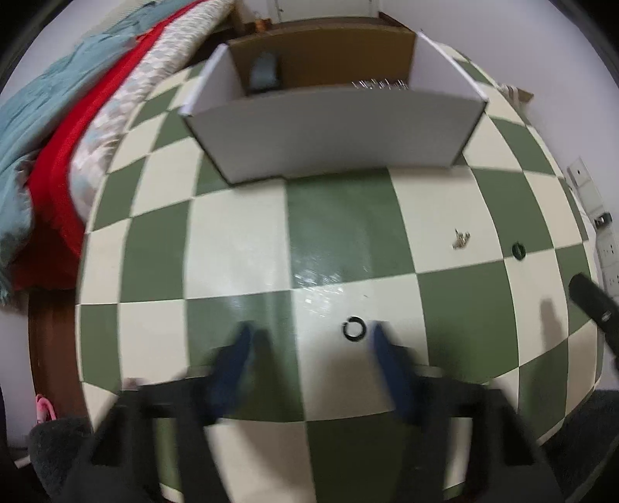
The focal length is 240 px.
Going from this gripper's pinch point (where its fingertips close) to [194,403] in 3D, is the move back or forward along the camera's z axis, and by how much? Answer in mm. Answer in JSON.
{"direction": "back", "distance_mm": 73}

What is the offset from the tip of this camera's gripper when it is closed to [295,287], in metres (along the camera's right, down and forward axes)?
(-0.009, -0.020, 0.005)

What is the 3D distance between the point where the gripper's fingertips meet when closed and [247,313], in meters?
0.038

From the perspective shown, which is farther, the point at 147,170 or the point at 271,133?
the point at 147,170

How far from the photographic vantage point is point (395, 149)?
135 mm

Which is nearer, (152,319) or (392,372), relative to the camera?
(392,372)

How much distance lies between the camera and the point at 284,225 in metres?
0.148

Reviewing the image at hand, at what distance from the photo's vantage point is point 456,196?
5.63 inches

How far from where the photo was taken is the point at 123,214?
0.556 ft

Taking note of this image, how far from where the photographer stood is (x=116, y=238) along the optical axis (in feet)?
0.534

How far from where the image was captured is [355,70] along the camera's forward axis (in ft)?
0.545

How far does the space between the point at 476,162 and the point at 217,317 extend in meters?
0.229

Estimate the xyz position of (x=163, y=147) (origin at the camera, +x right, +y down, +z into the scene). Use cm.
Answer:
(-15.3, -11.9, 18.9)

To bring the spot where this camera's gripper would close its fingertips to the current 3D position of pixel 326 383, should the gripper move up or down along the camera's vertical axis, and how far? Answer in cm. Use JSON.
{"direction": "down", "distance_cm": 3.2}

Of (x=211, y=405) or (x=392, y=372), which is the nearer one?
(x=211, y=405)

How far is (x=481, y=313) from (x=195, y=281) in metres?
0.186

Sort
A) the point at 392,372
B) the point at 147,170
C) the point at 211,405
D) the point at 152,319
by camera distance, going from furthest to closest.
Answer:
the point at 147,170 > the point at 152,319 > the point at 392,372 > the point at 211,405

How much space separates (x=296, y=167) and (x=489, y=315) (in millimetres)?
161

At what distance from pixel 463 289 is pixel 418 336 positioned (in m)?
0.042

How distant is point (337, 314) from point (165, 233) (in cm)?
14.0

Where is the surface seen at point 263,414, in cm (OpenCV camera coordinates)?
(-2.8, 8.9, 11.6)

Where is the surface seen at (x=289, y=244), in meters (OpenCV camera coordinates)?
(-0.013, -0.011, 0.144)

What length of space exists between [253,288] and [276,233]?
3.6 cm

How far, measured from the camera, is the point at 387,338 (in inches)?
3.75

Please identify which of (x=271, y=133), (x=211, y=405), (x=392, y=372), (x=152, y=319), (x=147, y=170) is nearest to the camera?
(x=211, y=405)

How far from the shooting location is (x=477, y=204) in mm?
140

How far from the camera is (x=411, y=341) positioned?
0.121 m
